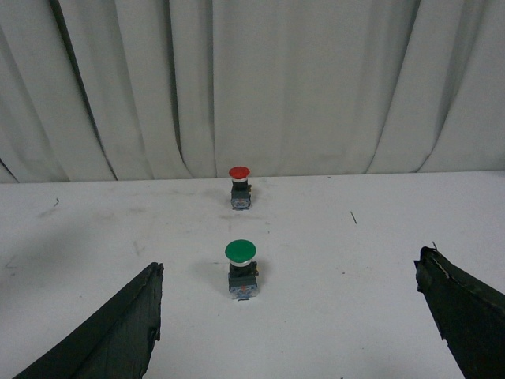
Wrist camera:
Input: left or right of the jaws: the green button
Output: Left.
Input: Let me know the depth of the green button.
Output: 15 in.
